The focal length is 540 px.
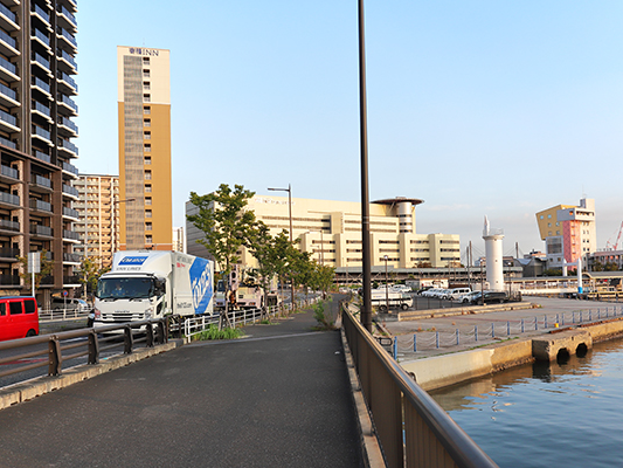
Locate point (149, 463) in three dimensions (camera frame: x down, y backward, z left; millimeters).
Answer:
(2503, -5865, 1770)

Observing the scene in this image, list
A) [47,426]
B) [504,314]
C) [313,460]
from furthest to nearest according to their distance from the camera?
[504,314]
[47,426]
[313,460]

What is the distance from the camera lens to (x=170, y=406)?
8.84 meters

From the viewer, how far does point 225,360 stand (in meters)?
14.8

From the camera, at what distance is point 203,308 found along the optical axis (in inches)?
1094

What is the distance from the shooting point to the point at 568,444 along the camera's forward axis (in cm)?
1738

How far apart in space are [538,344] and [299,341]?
18.4 meters

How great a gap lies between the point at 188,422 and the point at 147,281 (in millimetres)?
14298

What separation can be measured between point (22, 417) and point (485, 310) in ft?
183

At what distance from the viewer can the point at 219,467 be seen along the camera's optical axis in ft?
18.8

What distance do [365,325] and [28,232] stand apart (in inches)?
2060

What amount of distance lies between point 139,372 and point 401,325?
3176cm

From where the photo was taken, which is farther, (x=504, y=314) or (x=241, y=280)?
(x=504, y=314)

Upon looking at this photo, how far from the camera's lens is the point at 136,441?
6.72 metres

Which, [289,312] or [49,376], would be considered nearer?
[49,376]

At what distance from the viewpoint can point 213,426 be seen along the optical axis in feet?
24.6

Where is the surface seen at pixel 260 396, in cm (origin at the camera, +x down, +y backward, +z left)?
(293, -974, 93)

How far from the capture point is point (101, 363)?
41.4 ft

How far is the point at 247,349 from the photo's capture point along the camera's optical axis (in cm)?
1764

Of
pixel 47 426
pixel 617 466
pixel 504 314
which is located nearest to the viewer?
pixel 47 426

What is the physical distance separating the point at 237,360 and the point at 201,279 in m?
13.3

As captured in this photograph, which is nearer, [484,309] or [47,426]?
[47,426]

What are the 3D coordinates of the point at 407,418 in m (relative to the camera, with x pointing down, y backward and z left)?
(1.35, -3.96, -0.70)
